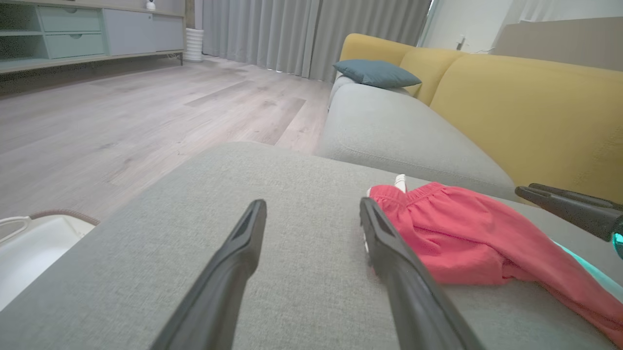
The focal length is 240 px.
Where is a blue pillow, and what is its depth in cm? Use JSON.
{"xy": [375, 73], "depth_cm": 157.2}
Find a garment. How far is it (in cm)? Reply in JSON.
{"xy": [462, 238], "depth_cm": 24.6}
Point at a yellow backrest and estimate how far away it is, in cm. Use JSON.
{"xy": [516, 97], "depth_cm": 79.2}
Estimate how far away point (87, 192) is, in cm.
77.3
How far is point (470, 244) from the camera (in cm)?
24.1
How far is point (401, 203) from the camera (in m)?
0.24
